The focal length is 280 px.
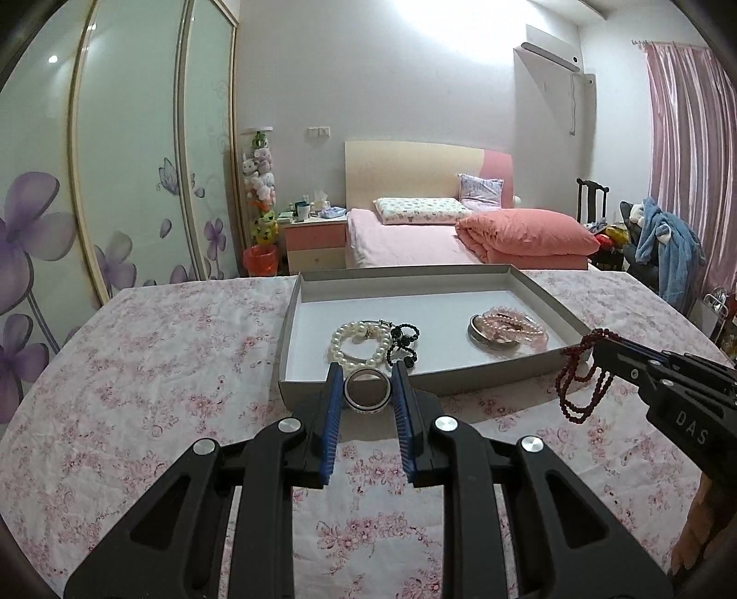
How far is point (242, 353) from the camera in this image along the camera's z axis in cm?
27.9

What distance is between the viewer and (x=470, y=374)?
21.7 cm

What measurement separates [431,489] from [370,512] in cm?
4.4

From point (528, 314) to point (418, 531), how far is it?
1.018 ft

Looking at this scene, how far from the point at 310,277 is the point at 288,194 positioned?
6.556 feet

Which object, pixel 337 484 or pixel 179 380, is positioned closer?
pixel 337 484

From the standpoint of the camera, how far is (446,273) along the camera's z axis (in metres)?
0.404

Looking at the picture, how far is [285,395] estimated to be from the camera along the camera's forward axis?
206mm

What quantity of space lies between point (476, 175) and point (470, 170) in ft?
0.253

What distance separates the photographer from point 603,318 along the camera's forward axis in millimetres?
330

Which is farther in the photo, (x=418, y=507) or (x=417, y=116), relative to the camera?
(x=417, y=116)

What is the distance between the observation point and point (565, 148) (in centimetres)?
212.7

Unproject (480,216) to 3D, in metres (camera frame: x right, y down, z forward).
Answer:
(0.595, -0.435, 1.371)

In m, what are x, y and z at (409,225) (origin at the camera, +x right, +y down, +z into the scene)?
(0.280, -0.499, 1.853)

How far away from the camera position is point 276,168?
2007mm

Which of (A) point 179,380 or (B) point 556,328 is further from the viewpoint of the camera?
(B) point 556,328

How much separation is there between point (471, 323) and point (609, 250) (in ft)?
7.858

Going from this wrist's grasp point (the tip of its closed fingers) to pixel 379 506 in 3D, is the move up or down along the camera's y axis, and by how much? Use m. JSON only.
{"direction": "down", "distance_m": 0.097}

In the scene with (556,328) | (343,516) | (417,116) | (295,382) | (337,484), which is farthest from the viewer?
(417,116)

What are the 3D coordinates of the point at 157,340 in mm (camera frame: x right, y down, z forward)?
(-268, 53, 288)

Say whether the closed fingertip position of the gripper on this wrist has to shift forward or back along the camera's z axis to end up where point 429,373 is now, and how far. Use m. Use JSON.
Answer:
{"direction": "forward", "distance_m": 0.078}

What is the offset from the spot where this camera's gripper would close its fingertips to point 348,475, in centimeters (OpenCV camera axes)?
(-1.3, 8.5, 3.7)

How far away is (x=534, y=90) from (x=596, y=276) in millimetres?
2646

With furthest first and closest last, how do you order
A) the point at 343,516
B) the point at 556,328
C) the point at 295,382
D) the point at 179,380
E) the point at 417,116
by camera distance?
1. the point at 417,116
2. the point at 556,328
3. the point at 179,380
4. the point at 295,382
5. the point at 343,516

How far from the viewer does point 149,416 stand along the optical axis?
18.9cm

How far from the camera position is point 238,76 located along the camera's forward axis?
1573 millimetres

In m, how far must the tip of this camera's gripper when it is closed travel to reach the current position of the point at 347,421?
0.101
